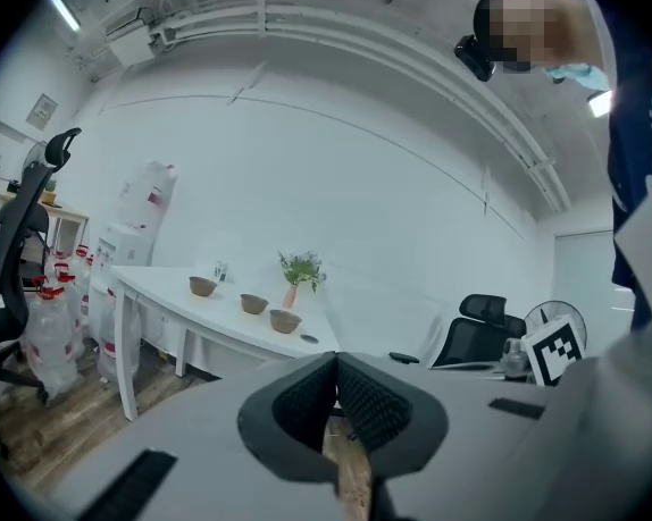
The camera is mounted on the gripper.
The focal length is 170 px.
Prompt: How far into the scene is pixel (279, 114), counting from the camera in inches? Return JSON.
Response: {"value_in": 43.6}

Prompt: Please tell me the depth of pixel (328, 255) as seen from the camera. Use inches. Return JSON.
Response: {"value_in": 42.2}

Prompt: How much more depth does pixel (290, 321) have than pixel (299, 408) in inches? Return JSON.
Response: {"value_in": 18.6}

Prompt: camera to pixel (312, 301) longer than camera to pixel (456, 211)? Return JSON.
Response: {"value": false}

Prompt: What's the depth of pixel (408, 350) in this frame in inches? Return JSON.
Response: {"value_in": 42.7}

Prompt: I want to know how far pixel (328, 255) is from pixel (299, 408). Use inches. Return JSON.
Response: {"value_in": 39.8}

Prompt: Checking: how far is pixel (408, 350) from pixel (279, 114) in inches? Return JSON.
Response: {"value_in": 81.3}

